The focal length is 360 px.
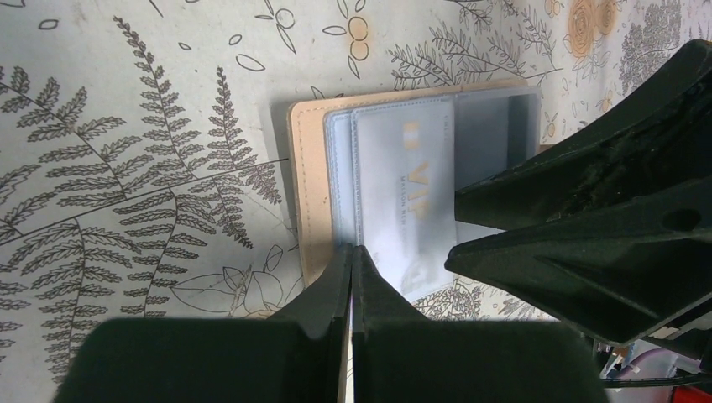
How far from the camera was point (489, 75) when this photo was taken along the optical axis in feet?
0.646

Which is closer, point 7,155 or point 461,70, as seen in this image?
point 7,155

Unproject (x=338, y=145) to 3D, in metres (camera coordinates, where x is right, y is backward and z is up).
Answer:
(-0.007, -0.137, 0.023)

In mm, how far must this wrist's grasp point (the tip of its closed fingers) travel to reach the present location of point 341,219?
15

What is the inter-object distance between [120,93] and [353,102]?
3.01 inches

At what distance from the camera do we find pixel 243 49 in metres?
0.118

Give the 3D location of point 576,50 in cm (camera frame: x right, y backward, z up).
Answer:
(15.3, -25.1, 10.8)

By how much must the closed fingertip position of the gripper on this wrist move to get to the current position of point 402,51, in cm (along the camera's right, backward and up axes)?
(2.2, -0.8, 8.6)

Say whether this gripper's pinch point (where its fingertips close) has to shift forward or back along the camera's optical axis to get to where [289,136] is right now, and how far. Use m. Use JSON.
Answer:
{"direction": "back", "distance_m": 0.022}

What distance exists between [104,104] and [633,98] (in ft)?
0.636

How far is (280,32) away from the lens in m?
0.124

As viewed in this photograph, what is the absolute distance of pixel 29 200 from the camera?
0.302 feet

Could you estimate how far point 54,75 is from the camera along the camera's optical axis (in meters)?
0.091

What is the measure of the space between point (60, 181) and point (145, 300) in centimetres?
4.2

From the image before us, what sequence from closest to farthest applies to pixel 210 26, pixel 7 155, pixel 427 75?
pixel 7 155 < pixel 210 26 < pixel 427 75

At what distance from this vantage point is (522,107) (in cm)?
20.0

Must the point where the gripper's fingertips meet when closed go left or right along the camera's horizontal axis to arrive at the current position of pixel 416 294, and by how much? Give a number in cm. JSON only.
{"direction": "right", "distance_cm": 3.1}

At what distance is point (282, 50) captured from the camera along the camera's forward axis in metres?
0.126

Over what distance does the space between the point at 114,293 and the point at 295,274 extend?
0.060 m

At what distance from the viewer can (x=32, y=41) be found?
8.8 centimetres

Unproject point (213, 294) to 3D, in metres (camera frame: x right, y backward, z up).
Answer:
(-0.050, -0.125, -0.031)

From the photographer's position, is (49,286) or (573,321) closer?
(49,286)

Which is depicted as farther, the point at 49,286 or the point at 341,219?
the point at 341,219

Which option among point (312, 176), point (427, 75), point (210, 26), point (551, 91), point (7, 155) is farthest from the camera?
point (551, 91)

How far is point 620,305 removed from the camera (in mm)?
150

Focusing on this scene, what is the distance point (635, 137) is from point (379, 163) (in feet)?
0.344

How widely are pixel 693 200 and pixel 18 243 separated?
0.644 ft
